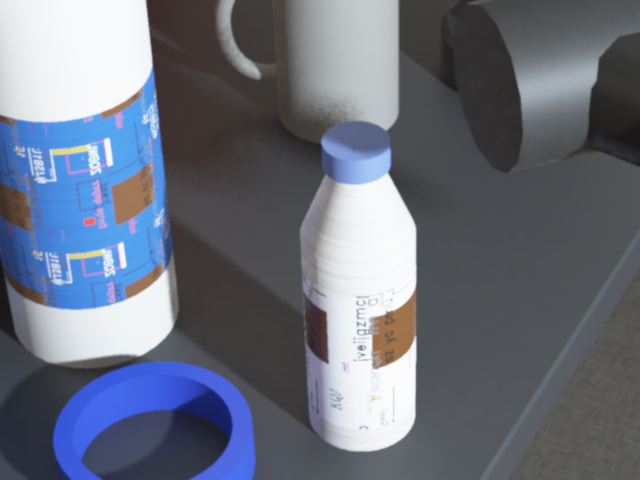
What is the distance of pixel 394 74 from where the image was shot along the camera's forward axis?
1041mm

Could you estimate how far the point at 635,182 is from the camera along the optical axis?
1008mm

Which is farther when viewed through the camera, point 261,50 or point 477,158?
point 261,50

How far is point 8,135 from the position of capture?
2.672ft

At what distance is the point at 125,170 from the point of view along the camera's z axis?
83.6 centimetres

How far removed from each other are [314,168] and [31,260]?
22.3cm

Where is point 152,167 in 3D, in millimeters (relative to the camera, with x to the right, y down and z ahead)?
(-82, -35, 854)

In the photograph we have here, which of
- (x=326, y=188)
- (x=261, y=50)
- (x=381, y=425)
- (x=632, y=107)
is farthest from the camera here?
(x=261, y=50)

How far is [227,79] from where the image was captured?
1.105 metres

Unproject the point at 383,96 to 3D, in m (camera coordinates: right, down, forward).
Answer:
(0.038, -0.085, 1.038)

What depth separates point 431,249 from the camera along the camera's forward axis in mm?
967

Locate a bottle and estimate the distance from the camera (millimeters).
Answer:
(359, 295), 786 millimeters

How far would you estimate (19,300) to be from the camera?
2.922 ft

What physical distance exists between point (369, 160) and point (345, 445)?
164 mm

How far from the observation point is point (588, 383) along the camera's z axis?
216.5 centimetres

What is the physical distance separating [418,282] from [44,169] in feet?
0.748

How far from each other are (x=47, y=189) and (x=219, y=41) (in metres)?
0.250
